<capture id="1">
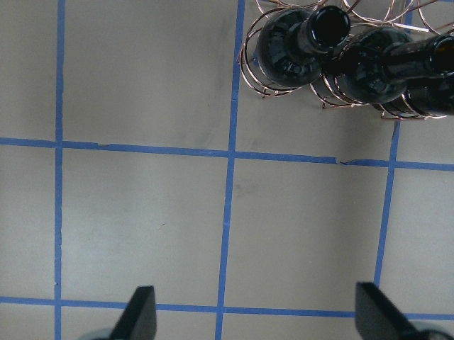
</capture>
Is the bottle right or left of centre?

Right.

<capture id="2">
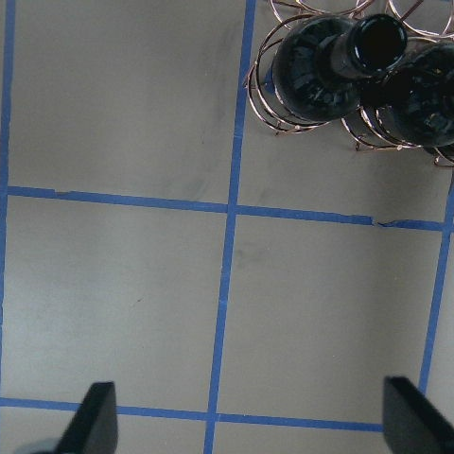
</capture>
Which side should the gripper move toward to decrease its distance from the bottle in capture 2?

Right.

